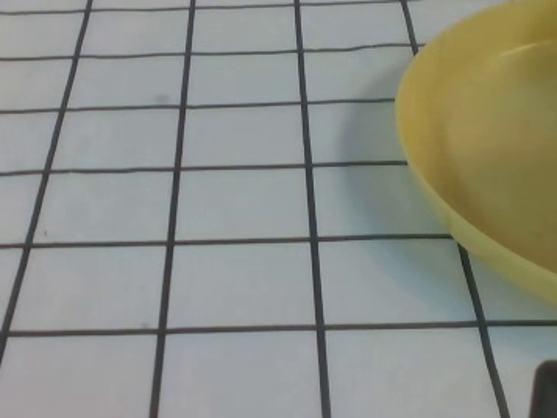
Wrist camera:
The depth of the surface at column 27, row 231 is 315 mm.
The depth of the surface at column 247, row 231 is 312 mm.
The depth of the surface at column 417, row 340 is 274 mm.
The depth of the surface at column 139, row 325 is 281 mm.
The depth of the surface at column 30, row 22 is 422 mm.
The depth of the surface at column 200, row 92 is 376 mm.
